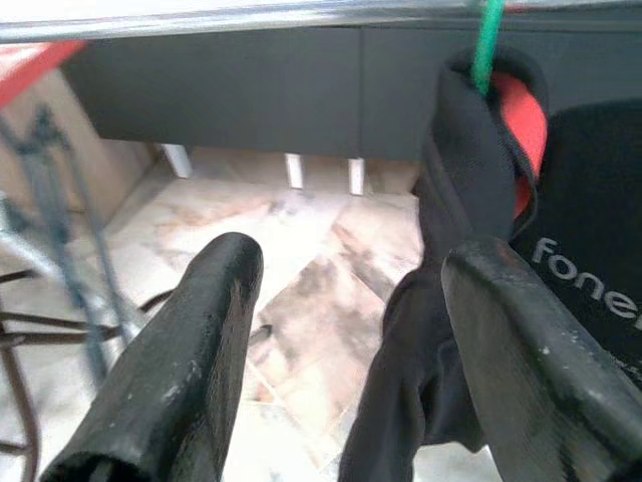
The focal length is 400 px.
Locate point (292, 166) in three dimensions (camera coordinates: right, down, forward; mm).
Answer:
(-93, -236, 1203)

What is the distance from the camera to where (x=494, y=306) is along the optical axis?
2.96 inches

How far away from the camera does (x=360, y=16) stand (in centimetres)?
15.6

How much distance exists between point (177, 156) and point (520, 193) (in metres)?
1.21

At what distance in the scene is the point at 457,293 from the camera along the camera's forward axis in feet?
0.31

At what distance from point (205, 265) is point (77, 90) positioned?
1.17 metres

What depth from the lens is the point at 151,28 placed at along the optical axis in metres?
0.17

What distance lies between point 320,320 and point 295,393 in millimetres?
180

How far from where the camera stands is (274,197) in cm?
125.6

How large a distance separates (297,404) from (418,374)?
643 millimetres

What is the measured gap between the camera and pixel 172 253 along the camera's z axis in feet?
3.66

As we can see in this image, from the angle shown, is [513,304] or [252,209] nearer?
[513,304]

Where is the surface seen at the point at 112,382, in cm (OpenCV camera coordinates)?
(-3.2, 2.1, 6.1)

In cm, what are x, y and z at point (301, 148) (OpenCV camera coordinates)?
(-5.5, -24.4, 101.0)

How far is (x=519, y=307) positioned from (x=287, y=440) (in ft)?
2.68

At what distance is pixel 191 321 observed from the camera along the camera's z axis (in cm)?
6.4

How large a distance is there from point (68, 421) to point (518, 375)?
3.297 ft

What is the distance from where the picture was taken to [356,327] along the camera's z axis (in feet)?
3.09

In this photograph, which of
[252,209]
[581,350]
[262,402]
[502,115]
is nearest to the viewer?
[581,350]

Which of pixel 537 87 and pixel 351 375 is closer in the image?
pixel 537 87

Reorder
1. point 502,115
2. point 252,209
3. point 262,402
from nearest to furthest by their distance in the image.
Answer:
1. point 502,115
2. point 262,402
3. point 252,209

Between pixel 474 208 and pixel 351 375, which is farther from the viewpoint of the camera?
pixel 351 375

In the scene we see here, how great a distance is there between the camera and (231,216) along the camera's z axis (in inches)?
47.44
